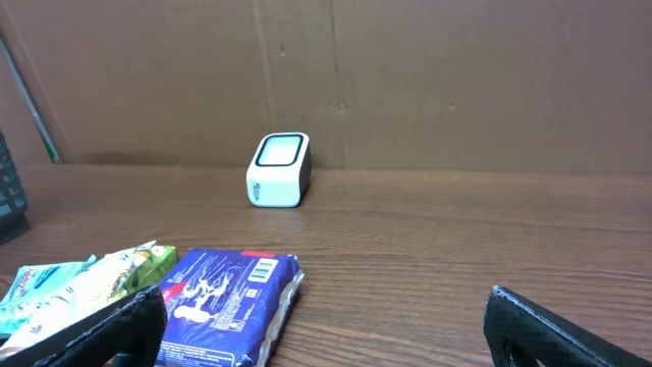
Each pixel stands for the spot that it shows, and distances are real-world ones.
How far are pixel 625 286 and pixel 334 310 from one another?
0.286m

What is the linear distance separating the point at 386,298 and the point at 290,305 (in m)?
0.099

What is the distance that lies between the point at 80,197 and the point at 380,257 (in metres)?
0.620

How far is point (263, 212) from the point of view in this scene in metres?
0.532

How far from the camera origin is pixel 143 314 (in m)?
0.084

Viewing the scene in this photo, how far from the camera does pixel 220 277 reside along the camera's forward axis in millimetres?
303

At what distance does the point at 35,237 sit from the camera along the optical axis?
532 mm

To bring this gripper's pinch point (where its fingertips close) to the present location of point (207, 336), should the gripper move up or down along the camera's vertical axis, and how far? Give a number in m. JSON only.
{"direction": "down", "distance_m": 0.084}

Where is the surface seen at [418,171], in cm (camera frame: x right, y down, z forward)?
(17.5, -1.8, 60.8)

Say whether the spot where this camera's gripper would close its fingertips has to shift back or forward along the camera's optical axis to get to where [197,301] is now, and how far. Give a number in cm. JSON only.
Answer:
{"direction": "forward", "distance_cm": 18.1}

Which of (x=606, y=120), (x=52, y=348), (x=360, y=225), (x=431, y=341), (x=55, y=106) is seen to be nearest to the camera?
(x=52, y=348)

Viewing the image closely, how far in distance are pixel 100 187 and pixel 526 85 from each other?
0.832 meters

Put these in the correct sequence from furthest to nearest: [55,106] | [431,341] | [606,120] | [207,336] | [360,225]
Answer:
[55,106], [606,120], [360,225], [431,341], [207,336]

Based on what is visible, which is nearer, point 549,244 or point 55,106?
point 549,244

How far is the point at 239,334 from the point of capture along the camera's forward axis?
25.1 centimetres

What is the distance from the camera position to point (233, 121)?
2.288ft

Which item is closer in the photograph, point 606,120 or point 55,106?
point 606,120

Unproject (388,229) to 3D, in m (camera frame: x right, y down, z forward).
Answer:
(0.090, 0.066, 0.451)

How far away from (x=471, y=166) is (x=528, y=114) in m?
0.120

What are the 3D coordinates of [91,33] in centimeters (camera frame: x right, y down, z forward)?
(-50.6, -32.4, 71.4)

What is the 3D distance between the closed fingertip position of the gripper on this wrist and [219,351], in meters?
0.188

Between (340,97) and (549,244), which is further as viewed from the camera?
(340,97)

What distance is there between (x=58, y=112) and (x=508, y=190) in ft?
3.440

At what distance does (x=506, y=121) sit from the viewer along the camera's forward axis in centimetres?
53.9

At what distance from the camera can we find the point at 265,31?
1.951 ft

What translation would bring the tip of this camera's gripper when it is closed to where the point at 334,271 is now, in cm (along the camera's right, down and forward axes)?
(1.4, 7.0, 29.2)

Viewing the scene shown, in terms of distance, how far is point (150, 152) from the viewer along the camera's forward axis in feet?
2.656
